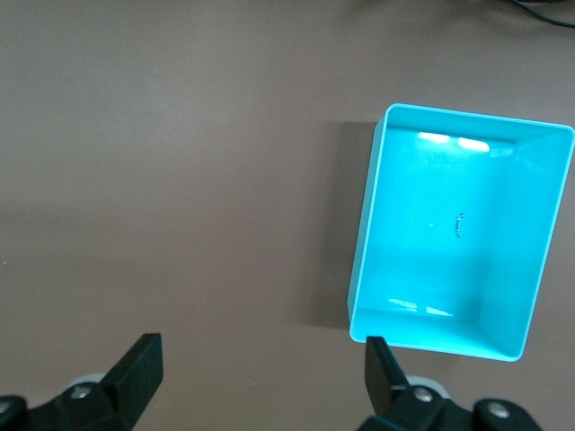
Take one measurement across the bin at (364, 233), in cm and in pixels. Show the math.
Actual size ≈ 31.8 cm
Edge pixels: (440, 352), (478, 114)
Size in the image = sqrt((478 - 440)^2 + (352 - 114)^2) = 241 px
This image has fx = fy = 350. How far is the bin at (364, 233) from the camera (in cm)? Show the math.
Distance = focal length * actual size / size in the image = 350 * 31.8 / 241 = 46.2 cm
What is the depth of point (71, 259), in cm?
57.9
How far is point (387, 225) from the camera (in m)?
0.556
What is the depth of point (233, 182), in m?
0.554
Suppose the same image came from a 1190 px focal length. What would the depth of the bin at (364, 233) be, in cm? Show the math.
Distance = focal length * actual size / size in the image = 1190 * 31.8 / 241 = 157.0 cm
